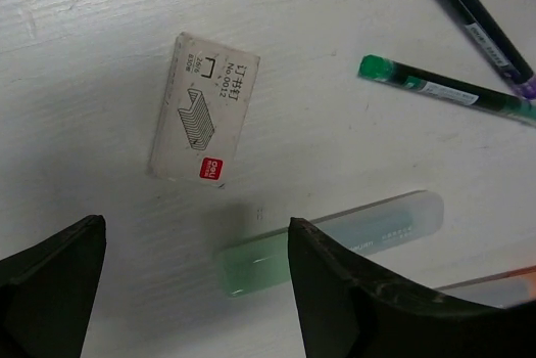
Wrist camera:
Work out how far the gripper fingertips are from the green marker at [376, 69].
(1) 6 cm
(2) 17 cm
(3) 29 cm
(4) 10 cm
(4) 10 cm
